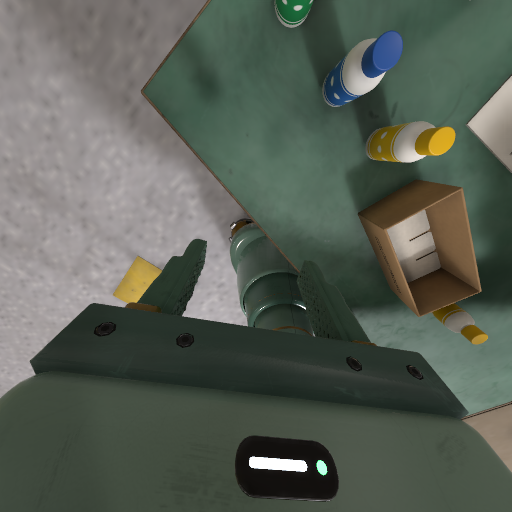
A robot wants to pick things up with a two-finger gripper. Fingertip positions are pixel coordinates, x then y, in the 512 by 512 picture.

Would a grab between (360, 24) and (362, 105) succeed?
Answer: Yes

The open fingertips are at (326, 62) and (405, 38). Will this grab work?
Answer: Yes

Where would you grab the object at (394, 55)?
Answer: [[352, 31], [374, 101]]

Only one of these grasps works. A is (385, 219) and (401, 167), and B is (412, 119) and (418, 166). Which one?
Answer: B

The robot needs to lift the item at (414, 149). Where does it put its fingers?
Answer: [[405, 172], [423, 108]]

